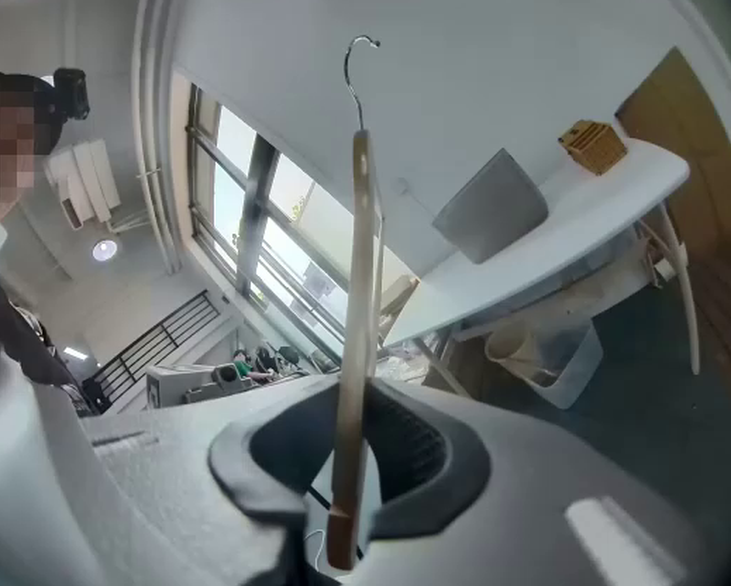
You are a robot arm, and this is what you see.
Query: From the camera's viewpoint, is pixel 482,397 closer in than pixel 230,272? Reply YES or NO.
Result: YES.
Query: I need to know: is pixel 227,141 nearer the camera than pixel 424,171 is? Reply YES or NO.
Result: NO.
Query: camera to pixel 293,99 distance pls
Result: 1.083m.
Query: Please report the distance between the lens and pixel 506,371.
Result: 1.032m.
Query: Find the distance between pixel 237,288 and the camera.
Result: 4.249m.
